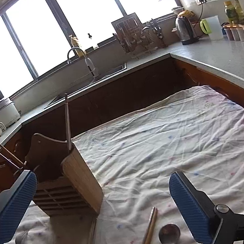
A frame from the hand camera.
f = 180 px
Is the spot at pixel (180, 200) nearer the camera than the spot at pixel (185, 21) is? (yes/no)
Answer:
yes
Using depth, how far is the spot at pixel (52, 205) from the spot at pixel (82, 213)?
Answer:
approx. 6.8cm
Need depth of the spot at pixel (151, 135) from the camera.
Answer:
approx. 49.2cm
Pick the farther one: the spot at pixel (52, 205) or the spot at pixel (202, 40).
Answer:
the spot at pixel (202, 40)
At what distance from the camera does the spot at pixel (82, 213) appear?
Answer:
approx. 32.6cm
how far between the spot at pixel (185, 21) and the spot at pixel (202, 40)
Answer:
approx. 19.3cm
